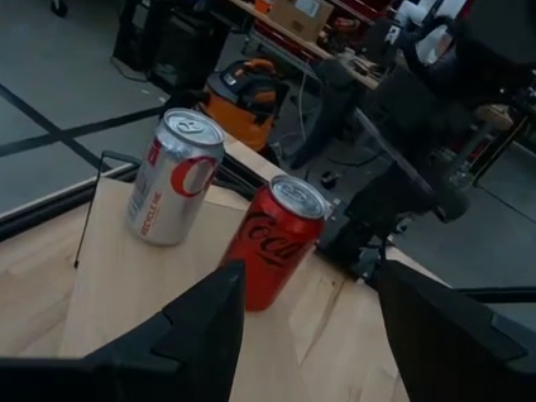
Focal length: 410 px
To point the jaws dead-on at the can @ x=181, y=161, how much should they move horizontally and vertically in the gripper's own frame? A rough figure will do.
9 centimetres to the left / 2 centimetres down

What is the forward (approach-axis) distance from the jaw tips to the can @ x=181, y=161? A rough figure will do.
24 centimetres

